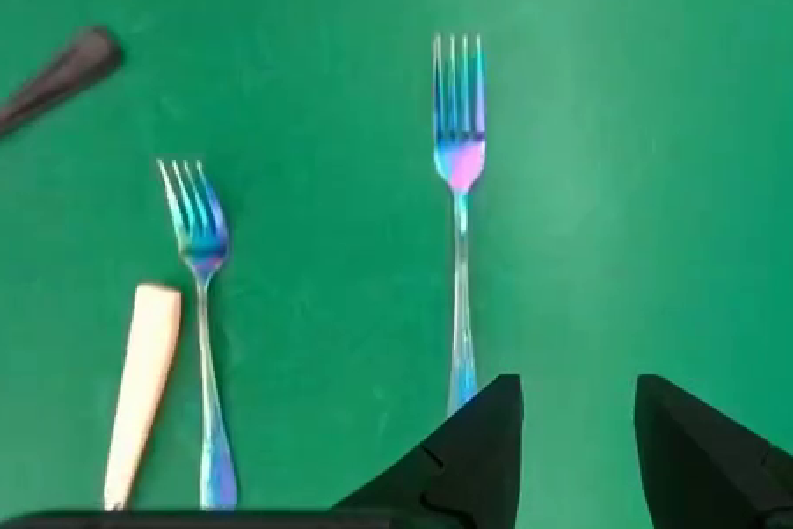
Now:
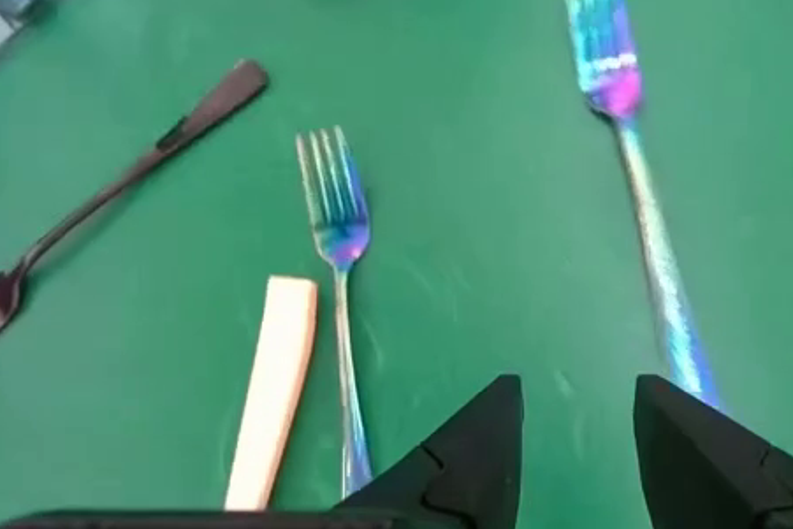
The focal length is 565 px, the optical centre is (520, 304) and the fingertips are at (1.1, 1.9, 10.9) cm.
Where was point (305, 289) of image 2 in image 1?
[170, 297]
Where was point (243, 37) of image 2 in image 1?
out of view
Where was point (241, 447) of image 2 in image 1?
[114, 434]
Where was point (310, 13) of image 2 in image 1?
out of view
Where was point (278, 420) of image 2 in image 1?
[146, 415]
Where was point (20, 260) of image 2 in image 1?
out of view
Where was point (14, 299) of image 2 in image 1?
out of view
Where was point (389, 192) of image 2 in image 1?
[248, 208]
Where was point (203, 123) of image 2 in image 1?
[50, 97]
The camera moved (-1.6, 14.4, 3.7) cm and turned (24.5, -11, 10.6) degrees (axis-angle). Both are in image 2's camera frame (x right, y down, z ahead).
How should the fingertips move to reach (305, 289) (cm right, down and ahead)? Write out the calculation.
Same point in image 1: (170, 297)
Lens distortion: small
Without the rotation = (170, 297) rotated by (-24.5, 11, -10.6) degrees = (304, 599)
Parallax in y = 599 − 289 = 310 px
Pixels from centre = 599 − 304 = 295 px
Depth = (focal length × move down − pixels from centre × move ahead) ÷ parallax = (565 × 14.4 − 295 × 3.7) ÷ 310 = (8136 − 1091.5) ÷ 310 = 7044.5 ÷ 310 = 22.7 cm
Right of the camera = (x − centre x) × depth ÷ focal length = (305 − 520) × 22.7 ÷ 565 = -8.6 cm
Down from the camera = (y − centre y) × depth ÷ focal length = (289 − 304) × 22.7 ÷ 565 = -0.6 cm
From the fingertips = (right, down, depth) − fingertips = (-8.6, -0.6, 22.7) − (1.1, 1.9, 10.9) = (-9.7, -2.5, 11.8) cm
If I closed now, would that point be between the fingertips? no
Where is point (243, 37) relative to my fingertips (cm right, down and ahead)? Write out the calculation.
Same point in image 1: out of view, so can't triangulate
Depth ≈ 27.5 cm
Right of the camera ≈ -13.6 cm
Down from the camera ≈ -13.1 cm
From the fingertips = (right, down, depth) − fingertips = (-13.6, -13.1, 27.5) − (1.1, 1.9, 10.9) = (-14.7, -15.0, 16.6) cm
If I closed now, would that point be between the fingertips? no
